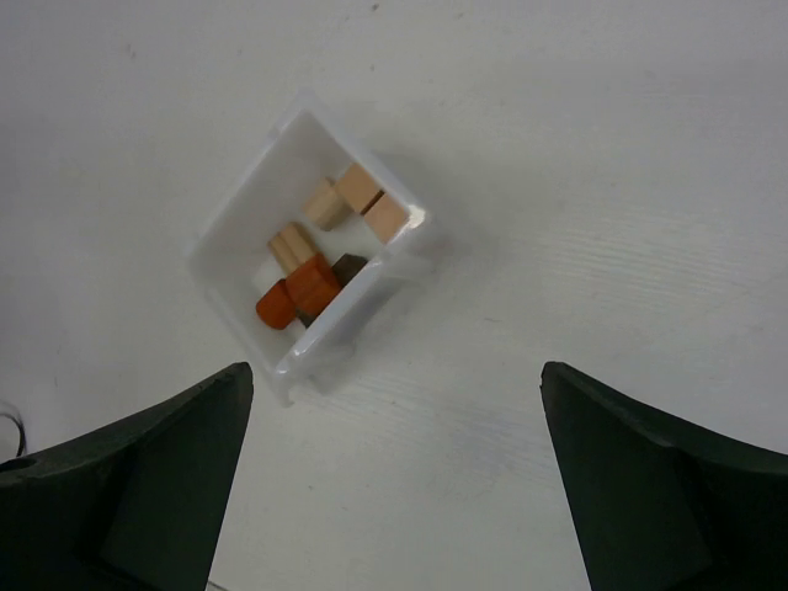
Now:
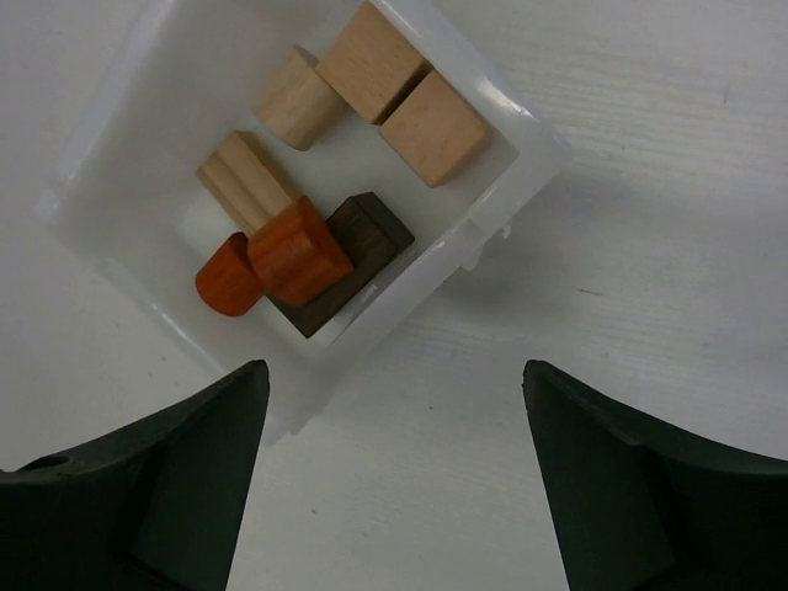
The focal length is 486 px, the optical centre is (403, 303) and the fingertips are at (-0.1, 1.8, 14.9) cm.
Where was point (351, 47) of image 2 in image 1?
[351, 178]
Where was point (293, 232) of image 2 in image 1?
[312, 269]
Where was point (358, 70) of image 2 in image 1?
[354, 189]
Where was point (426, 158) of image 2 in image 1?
[383, 231]
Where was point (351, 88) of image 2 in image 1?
[350, 196]
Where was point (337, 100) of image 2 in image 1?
[344, 203]
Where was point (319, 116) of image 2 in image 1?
[335, 212]
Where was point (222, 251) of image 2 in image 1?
[273, 289]
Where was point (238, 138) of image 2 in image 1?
[291, 225]
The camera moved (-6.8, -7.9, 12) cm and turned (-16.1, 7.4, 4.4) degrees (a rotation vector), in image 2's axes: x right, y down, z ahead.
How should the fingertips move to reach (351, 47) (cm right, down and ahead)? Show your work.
Same point in image 1: (351, 178)
Lens distortion: small
Corrected for the turn = (351, 178) rotated by (16.1, -7.4, -4.4) degrees = (258, 19)
Parallax in x = 258 - 351 = -93 px
Pixels from centre = 258 - 403 = -145 px
Depth = (focal length * move right - pixels from centre * move ahead) / parallax = (486 * (-6.8) - (-145) * 12) / (-93) = (-3304.8 - (-1740)) / (-93) = -1564.8 / (-93) = 16.8 cm
Right of the camera = (x - centre x) * depth / focal length = (351 - 403) * 16.8 / 486 = -1.8 cm
Down from the camera = (y - centre y) * depth / focal length = (47 - 303) * 16.8 / 486 = -8.8 cm
Offset = (right, down, depth) - fingertips = (-1.8, -8.8, 16.8) - (-0.1, 1.8, 14.9) = (-1.7, -10.6, 1.9) cm
Between the fingers? no
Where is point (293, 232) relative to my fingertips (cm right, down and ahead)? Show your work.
Same point in image 1: (312, 269)
Lens distortion: small
Corrected for the turn = (312, 269) rotated by (16.1, -7.4, -4.4) degrees = (229, 132)
Parallax in y = 132 - 232 = -100 px
Pixels from centre = 132 - 303 = -171 px
Depth = (focal length * move down - pixels from centre * move ahead) / parallax = (486 * (-7.9) - (-171) * 12) / (-100) = (-3839.4 - (-2052)) / (-100) = -1787.4 / (-100) = 17.9 cm
Right of the camera = (x - centre x) * depth / focal length = (293 - 403) * 17.9 / 486 = -4.1 cm
Down from the camera = (y - centre y) * depth / focal length = (232 - 303) * 17.9 / 486 = -2.6 cm
Offset = (right, down, depth) - fingertips = (-4.1, -2.6, 17.9) - (-0.1, 1.8, 14.9) = (-4.0, -4.4, 3.0) cm
Between the fingers? no
